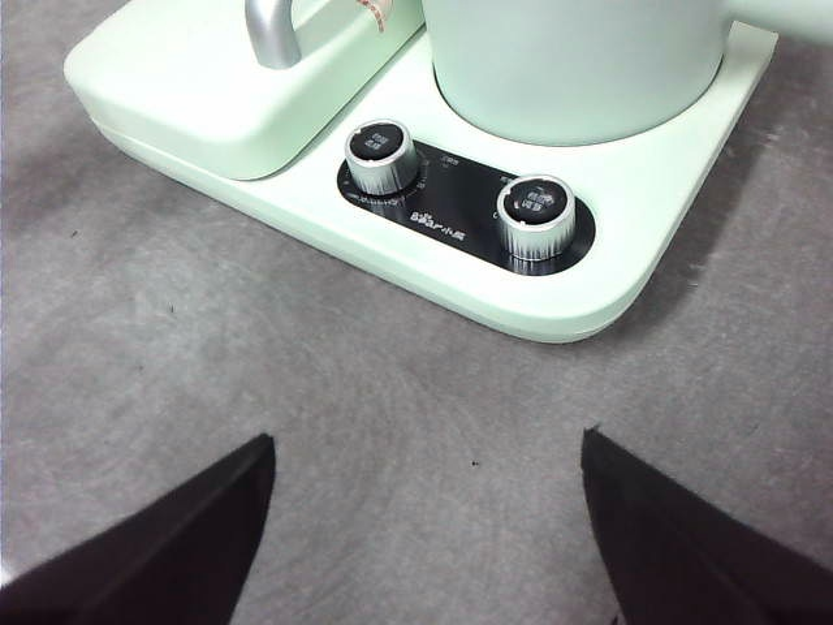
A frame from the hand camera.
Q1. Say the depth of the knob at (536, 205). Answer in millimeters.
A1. Somewhere near 249 millimeters.

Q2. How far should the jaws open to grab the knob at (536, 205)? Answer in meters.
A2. Somewhere near 0.031 meters.

